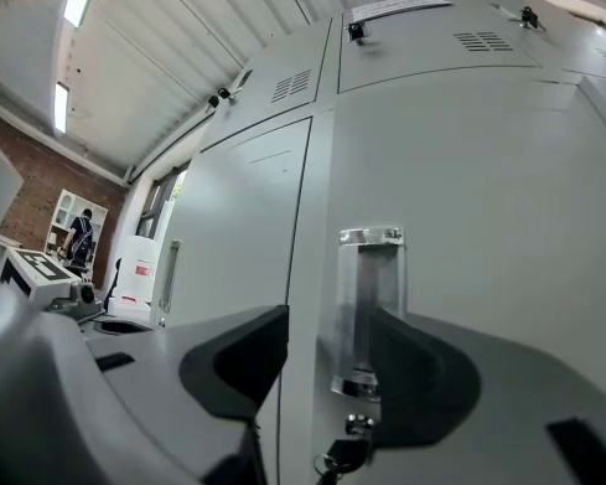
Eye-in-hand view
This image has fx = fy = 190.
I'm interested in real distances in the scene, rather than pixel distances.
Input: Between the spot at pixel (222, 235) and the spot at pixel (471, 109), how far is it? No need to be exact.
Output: 28 cm
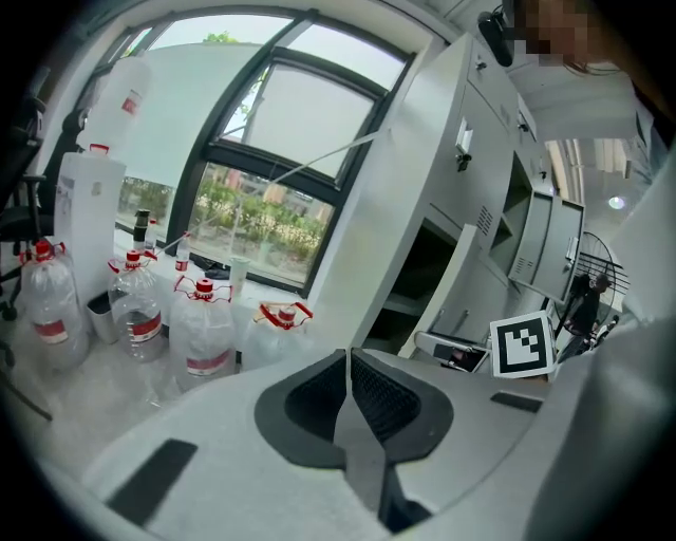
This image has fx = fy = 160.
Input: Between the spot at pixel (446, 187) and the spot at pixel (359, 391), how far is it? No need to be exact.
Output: 38 cm
